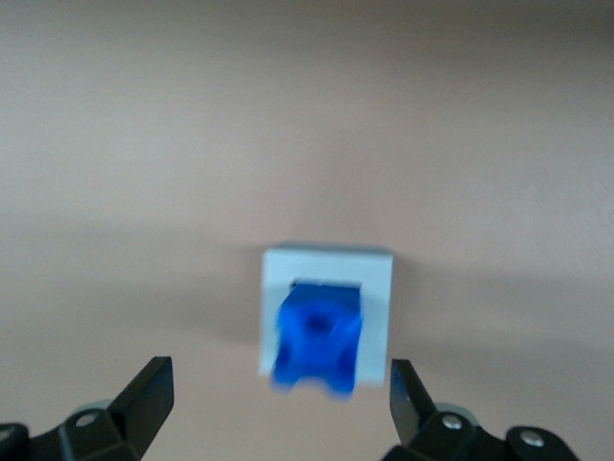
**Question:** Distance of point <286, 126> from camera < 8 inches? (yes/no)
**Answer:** no

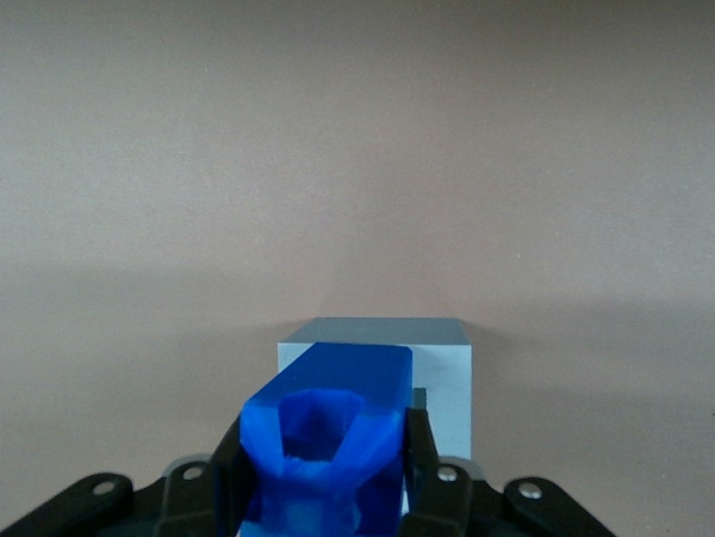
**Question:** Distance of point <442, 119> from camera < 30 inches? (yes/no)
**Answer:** yes

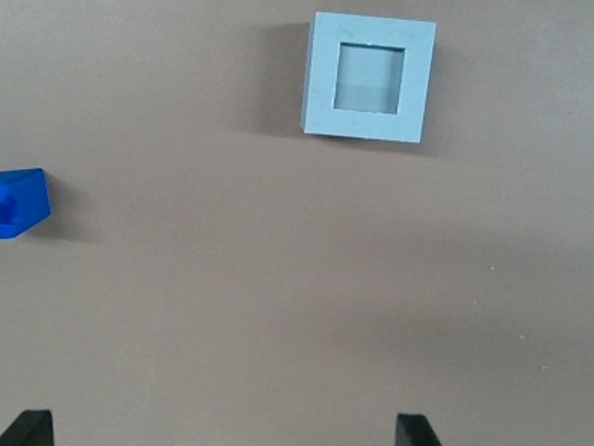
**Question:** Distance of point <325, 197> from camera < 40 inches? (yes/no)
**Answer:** yes

